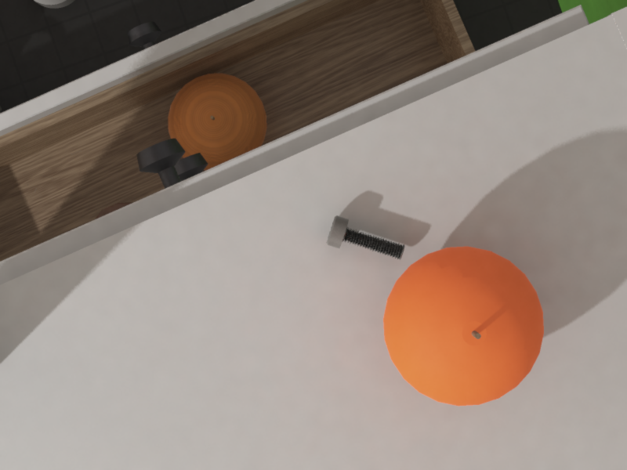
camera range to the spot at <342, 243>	50.9 cm
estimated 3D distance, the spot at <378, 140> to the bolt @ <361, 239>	5.0 cm
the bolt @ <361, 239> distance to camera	49.9 cm
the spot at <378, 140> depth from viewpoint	50.8 cm
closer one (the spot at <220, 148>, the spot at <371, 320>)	the spot at <371, 320>
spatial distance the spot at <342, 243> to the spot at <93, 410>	14.8 cm
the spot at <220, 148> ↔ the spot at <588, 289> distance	38.0 cm
